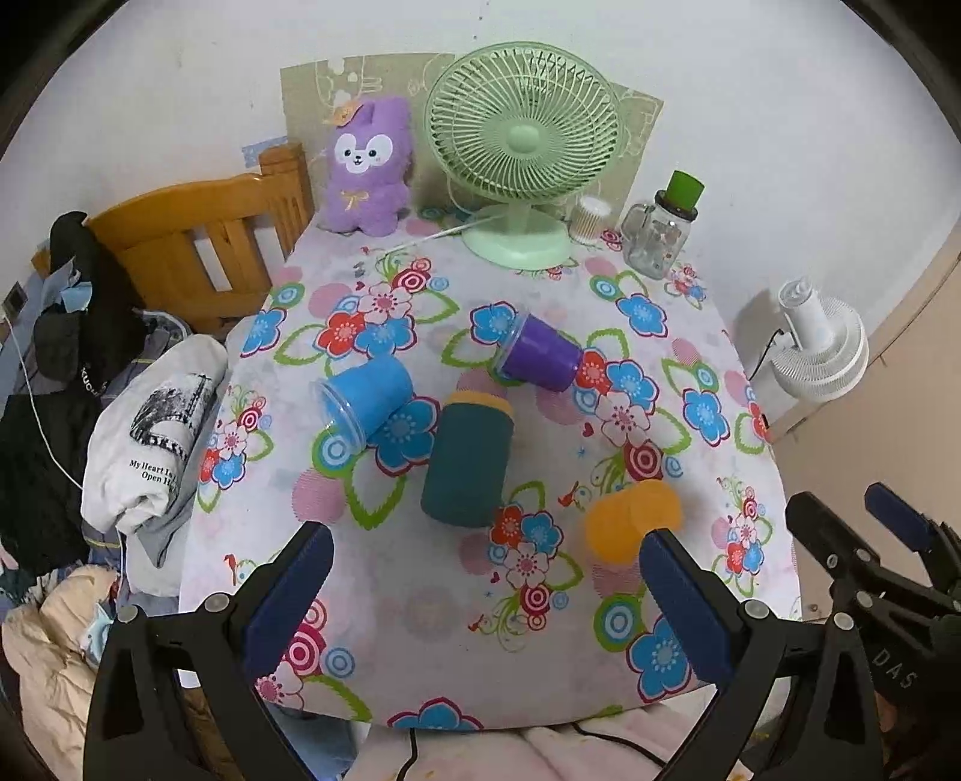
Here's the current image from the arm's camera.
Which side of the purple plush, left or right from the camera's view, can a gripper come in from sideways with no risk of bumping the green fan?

left

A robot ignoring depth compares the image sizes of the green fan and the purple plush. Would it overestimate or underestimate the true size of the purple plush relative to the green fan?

underestimate

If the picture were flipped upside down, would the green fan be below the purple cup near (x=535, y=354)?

yes

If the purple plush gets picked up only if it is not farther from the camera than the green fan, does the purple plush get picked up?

no

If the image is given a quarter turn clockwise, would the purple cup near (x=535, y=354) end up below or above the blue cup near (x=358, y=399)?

below

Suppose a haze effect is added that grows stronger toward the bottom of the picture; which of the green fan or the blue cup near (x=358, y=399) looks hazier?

the blue cup

